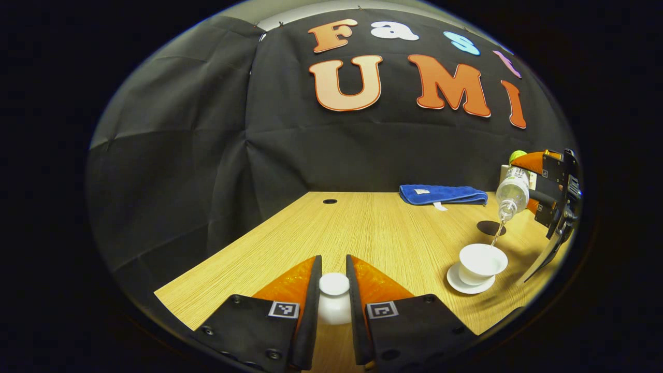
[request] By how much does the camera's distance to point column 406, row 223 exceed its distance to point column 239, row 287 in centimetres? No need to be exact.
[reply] 23 centimeters
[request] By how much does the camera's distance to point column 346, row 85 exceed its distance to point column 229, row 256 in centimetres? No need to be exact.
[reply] 30 centimeters
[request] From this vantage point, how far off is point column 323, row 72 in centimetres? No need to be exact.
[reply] 56 centimeters
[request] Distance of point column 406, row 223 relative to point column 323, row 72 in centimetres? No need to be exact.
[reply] 76 centimeters
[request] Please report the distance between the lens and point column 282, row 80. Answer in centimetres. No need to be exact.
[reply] 59 centimeters
